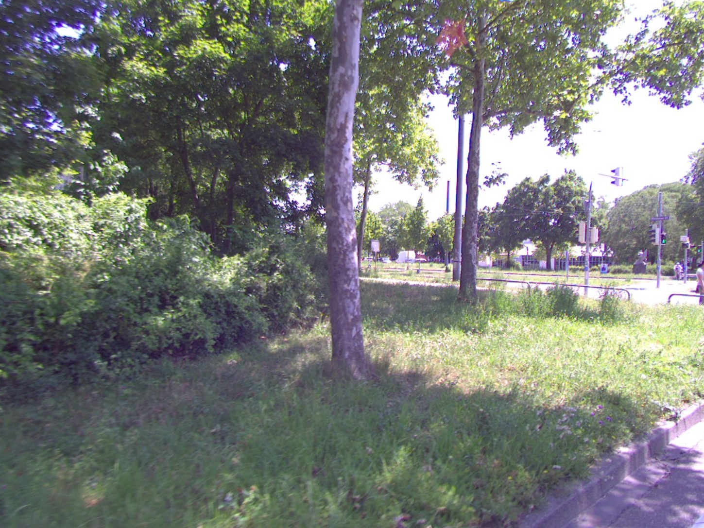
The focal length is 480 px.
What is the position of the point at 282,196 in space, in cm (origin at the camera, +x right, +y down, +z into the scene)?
(-527, -496, 3656)

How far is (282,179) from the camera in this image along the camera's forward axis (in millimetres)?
35693

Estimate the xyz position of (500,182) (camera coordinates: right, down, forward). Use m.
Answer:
(4.18, -2.20, 13.74)

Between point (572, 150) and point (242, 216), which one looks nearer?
point (572, 150)

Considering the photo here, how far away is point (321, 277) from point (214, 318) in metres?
3.85

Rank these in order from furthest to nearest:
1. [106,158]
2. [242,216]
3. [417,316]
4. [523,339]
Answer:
[242,216]
[106,158]
[417,316]
[523,339]

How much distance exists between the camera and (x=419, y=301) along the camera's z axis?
1267 centimetres

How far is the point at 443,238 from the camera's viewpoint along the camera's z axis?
5016 centimetres

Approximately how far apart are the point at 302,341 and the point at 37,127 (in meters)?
4.31

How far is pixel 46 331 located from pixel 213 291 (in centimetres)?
226

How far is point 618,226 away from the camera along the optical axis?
79.8 metres

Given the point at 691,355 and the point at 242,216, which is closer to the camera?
the point at 691,355

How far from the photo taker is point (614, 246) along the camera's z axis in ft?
259

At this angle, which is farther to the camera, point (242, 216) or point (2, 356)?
point (242, 216)

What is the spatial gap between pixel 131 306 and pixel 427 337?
447 cm

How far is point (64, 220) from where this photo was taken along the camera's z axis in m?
9.21

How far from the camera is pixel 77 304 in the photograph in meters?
4.78

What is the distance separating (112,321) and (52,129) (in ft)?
7.07

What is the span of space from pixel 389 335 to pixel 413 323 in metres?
1.32

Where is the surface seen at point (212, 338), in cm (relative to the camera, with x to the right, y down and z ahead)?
(-201, 103, 690)

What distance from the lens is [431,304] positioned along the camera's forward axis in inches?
480

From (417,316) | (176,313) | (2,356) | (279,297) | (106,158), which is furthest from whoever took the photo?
(106,158)

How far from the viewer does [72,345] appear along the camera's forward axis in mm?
4802
